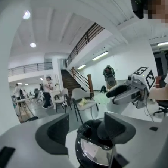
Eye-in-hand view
Q1. what depth is point (86, 59) at
Give it in meters. Round it.
A1. 4.1 m.

Q2. How far off is point (79, 56) from whoever took this picture? Give it in meters. Round it.
A2. Approximately 3.4 m.

Q3. Which one is less deep in the scene, point (82, 52) or point (46, 58)?
A3. Point (82, 52) is the nearer one.

Q4. As seen in the photo, which lies farther from the camera: point (95, 67) or point (126, 41)?
A4. It's point (95, 67).

Q5. Work out how far point (69, 86) is from the camera's viewpoint. Give it in meters. Round it.
A5. Somewhere near 3.7 m.

Q6. From point (79, 56), how far is point (46, 58)? Give it in meters. Round it.
A6. approx 3.9 m

